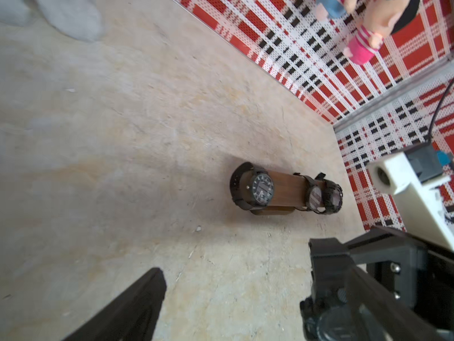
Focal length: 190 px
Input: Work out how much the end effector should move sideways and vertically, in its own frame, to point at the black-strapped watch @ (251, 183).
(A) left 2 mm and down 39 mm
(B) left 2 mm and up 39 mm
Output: A
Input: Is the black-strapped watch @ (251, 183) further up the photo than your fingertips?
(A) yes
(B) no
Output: A
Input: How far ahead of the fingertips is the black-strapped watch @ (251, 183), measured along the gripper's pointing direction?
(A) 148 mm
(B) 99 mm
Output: A
